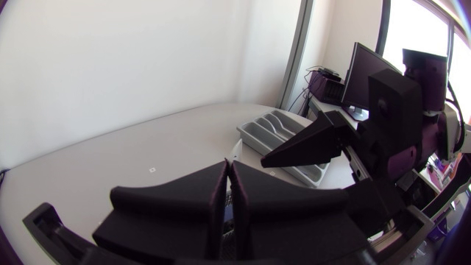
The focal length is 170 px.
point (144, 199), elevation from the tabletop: 13.9 inches
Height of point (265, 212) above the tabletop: 14.0 inches
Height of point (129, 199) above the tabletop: 13.9 inches
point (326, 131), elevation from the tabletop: 13.0 inches
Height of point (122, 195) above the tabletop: 13.9 inches
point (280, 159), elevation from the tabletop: 11.6 inches
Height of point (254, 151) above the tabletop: 0.0 inches
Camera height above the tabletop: 15.5 inches
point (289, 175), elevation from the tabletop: 0.0 inches
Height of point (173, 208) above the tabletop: 13.9 inches
